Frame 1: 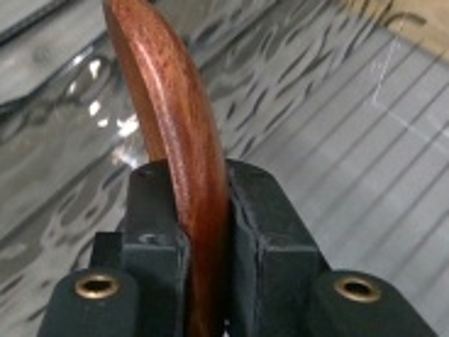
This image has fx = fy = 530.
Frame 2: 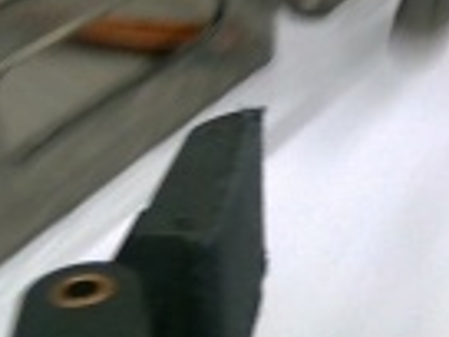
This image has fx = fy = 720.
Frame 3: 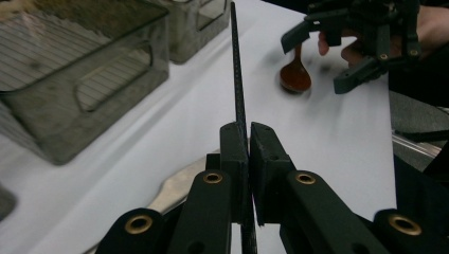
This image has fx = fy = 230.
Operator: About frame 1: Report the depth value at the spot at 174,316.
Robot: 7.6 centimetres
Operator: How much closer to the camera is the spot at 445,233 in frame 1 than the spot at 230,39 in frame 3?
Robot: 15.3 centimetres
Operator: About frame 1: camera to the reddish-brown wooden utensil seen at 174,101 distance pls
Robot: 8.8 centimetres
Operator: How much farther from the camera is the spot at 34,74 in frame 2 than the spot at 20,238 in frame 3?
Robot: 12.7 centimetres
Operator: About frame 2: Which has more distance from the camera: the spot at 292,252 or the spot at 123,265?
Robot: The spot at 292,252
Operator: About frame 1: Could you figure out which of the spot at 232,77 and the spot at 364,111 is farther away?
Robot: The spot at 364,111
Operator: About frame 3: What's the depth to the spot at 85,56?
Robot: 15.6 centimetres
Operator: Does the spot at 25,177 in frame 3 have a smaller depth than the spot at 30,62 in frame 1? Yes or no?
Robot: Yes
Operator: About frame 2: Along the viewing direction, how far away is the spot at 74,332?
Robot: 6.8 centimetres
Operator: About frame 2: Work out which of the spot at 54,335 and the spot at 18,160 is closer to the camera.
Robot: The spot at 54,335
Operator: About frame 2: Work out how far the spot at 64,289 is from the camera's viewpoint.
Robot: 7.4 centimetres
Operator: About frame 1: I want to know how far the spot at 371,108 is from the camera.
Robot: 22.5 centimetres
